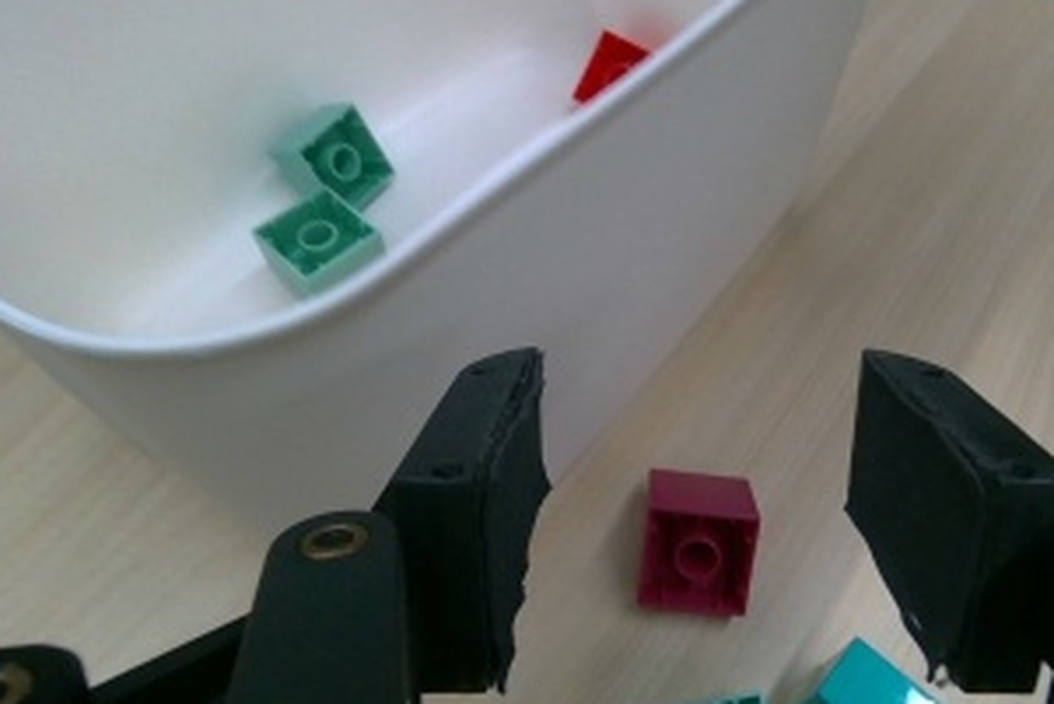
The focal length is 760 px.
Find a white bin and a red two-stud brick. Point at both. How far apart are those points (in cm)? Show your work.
White bin: pixel (110, 78), depth ~ 22.5 cm
Red two-stud brick: pixel (702, 537), depth ~ 21.4 cm
Difference in the image plane ~ 22.1 cm
Depth difference = 22.5 - 21.4 = 1.1 cm
Straight-line distance = sqrt(difference in the image plane**2 + depth difference**2) = sqrt(22.1**2 + 1.1**2) = 22.1 cm
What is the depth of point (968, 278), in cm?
30.7
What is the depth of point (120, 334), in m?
0.251
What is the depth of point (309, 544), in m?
0.070
